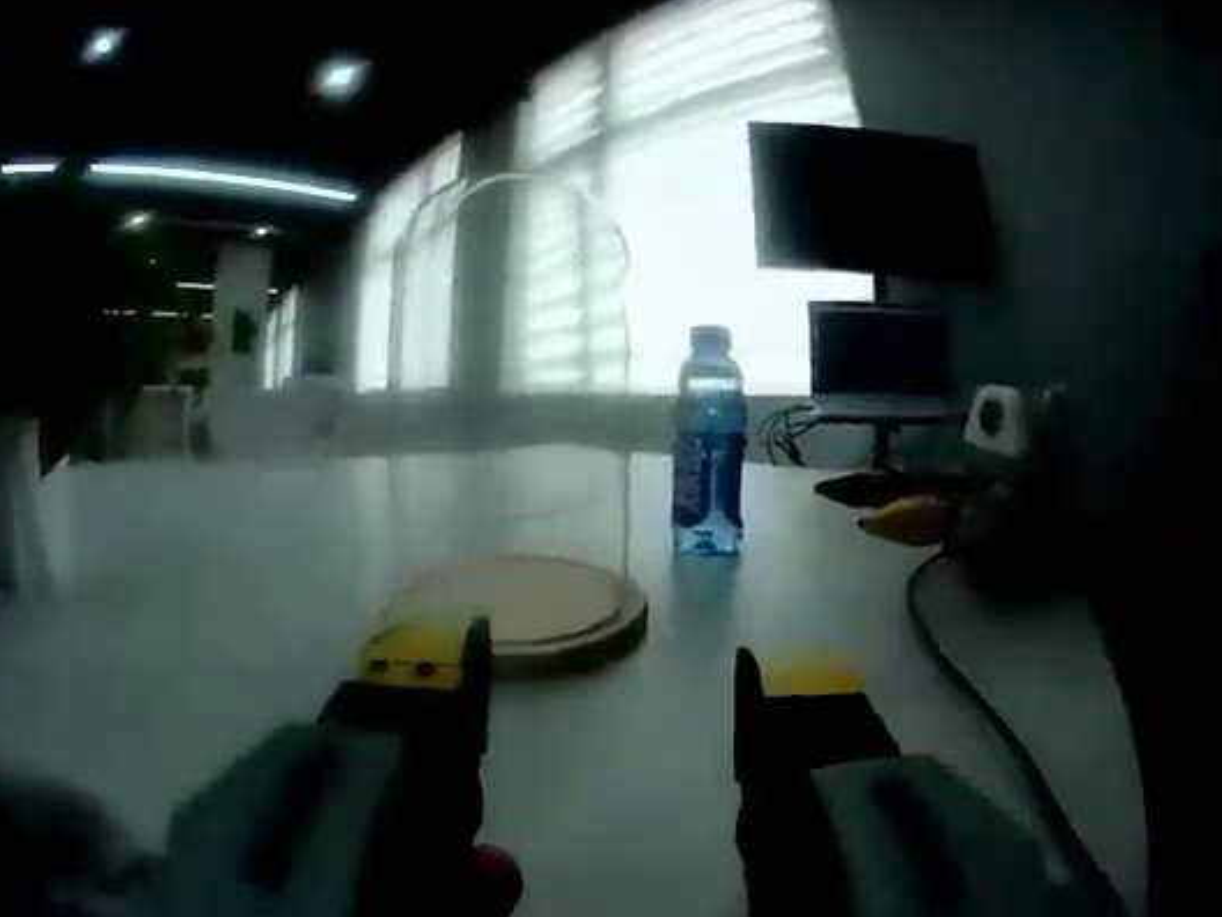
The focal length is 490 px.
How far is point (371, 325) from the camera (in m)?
3.589
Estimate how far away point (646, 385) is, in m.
1.852
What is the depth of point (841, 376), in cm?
108.3
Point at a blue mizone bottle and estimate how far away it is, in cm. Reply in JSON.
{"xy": [711, 387], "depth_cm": 44.5}
